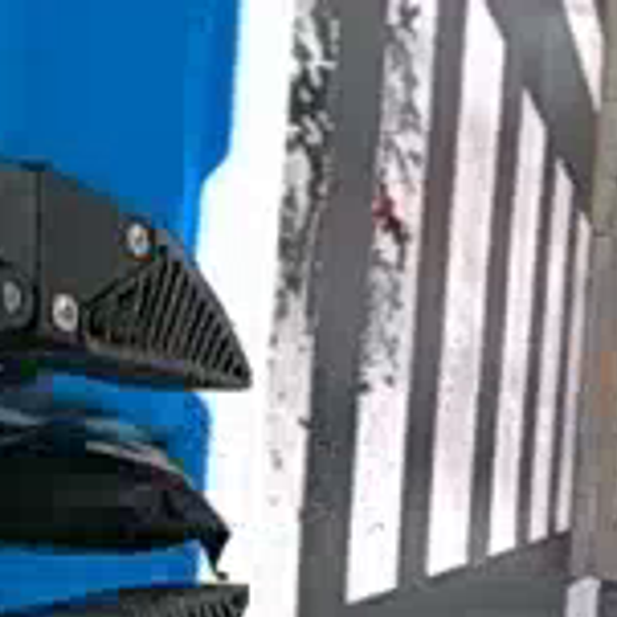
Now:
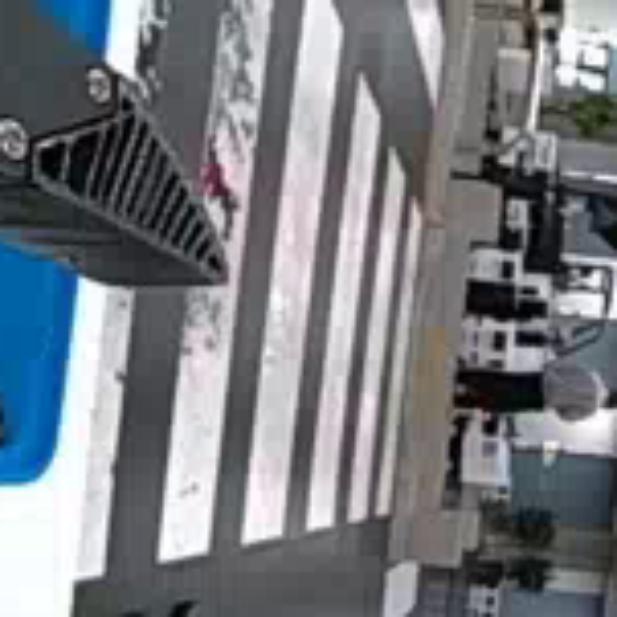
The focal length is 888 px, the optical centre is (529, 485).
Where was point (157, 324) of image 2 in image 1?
[339, 365]
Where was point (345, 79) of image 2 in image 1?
[509, 96]
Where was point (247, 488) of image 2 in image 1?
[430, 519]
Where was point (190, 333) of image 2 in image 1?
[368, 370]
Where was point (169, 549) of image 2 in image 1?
[357, 588]
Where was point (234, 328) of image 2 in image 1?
[412, 359]
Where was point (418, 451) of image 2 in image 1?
[595, 463]
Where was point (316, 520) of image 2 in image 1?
[498, 544]
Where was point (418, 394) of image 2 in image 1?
[593, 406]
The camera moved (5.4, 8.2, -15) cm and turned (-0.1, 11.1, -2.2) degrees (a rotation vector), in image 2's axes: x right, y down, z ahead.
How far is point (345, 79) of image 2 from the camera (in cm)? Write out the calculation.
Same point in image 1: (509, 96)
Lens distortion: small
With the camera's turn undone = (509, 96) rotated by (0.1, -11.1, 2.2) degrees = (349, 82)
Disparity in x = 349 - 345 = 4 px, too small to triangulate
Depth ≈ 381.8 cm
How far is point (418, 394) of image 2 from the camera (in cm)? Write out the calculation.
Same point in image 1: (593, 406)
Lens distortion: small
With the camera's turn undone = (593, 406) rotated by (0.1, -11.1, 2.2) degrees = (423, 403)
Disparity in y = 403 - 394 = 9 px, too small to triangulate
Depth ≈ 652.3 cm
